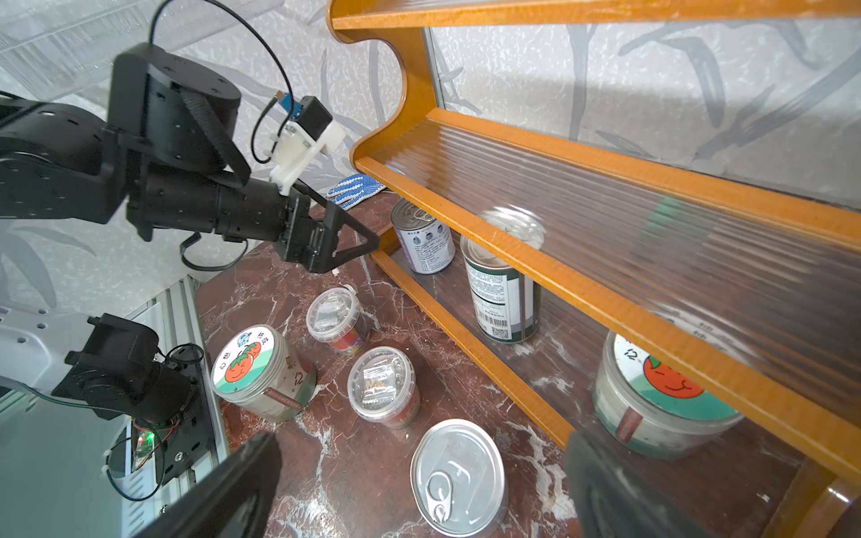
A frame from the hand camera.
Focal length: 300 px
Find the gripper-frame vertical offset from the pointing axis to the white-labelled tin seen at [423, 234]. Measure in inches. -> Down by 1.8 inches.
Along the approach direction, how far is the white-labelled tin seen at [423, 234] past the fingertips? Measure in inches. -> 12.0 inches.
